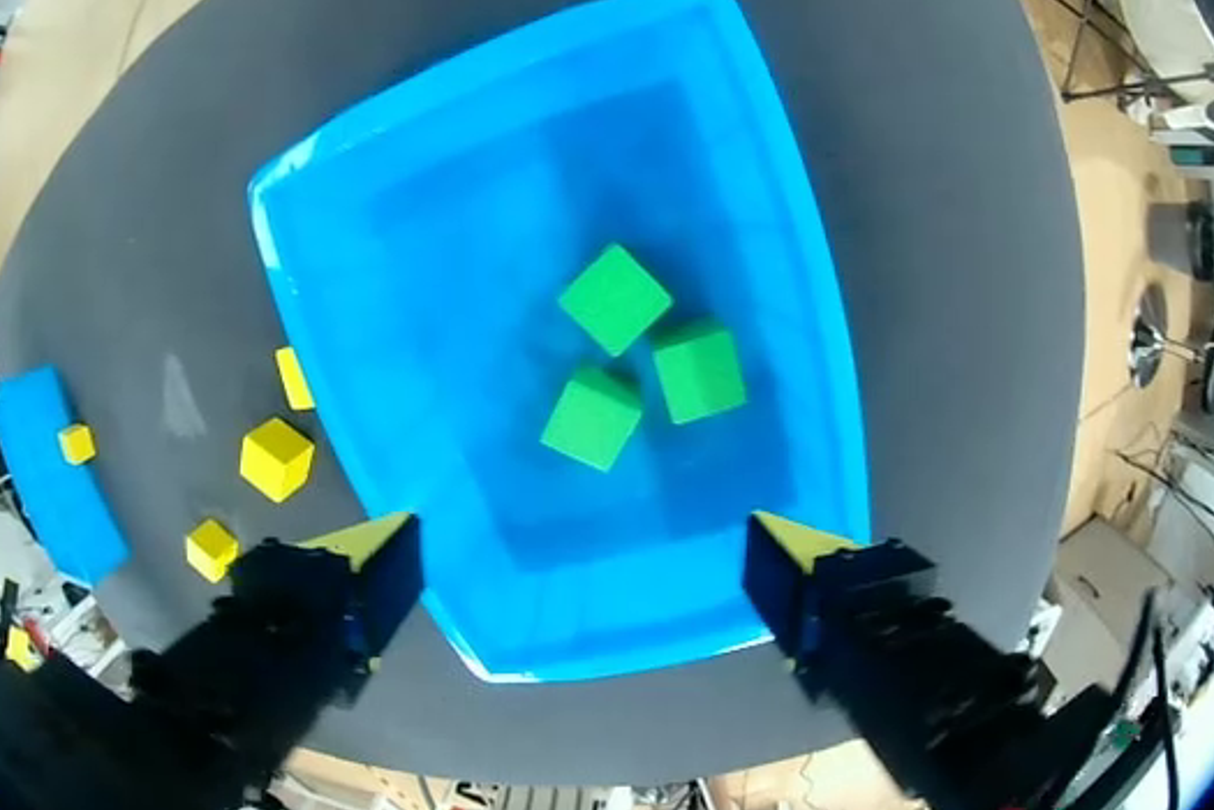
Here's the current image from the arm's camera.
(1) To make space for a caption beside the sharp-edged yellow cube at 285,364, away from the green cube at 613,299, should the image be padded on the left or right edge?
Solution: left
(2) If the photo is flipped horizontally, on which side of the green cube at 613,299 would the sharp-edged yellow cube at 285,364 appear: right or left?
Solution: right
